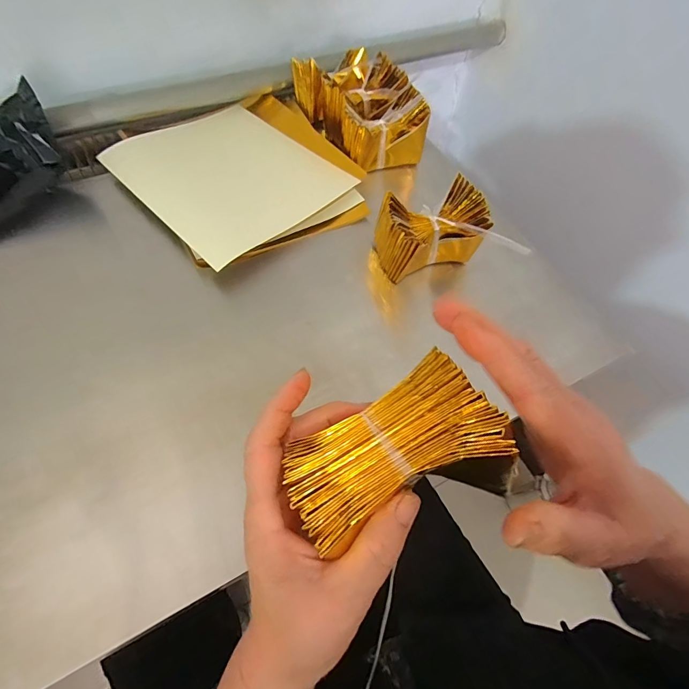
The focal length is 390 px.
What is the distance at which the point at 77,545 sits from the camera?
0.29m

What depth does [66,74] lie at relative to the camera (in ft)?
1.61

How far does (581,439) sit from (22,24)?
26.77 inches

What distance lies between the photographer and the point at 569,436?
0.584 feet

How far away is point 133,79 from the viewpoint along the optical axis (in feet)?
1.76

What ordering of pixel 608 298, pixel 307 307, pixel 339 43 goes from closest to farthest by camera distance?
pixel 307 307 → pixel 339 43 → pixel 608 298

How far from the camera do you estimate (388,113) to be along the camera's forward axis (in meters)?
0.50

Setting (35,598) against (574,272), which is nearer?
(35,598)

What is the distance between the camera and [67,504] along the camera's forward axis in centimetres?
30.8

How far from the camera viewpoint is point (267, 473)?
0.650ft

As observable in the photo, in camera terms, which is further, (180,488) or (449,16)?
(449,16)

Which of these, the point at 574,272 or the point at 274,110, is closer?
the point at 274,110

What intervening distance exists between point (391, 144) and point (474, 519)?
52.1 cm

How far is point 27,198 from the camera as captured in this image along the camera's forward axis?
476 mm

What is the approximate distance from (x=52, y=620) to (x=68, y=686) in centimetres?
89.2

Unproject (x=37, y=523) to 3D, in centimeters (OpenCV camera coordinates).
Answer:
(-23.5, 13.7, 30.0)

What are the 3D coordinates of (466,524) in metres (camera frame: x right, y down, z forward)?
(0.173, 0.255, 0.555)

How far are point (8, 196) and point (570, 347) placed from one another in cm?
67.0

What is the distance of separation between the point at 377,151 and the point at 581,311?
0.32 metres

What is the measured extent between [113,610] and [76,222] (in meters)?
0.43

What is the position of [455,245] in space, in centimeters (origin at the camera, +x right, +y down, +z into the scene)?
(12.8, -11.3, 45.0)

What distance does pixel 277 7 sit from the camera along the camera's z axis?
0.54 metres

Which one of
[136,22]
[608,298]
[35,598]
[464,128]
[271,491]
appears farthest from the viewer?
[464,128]
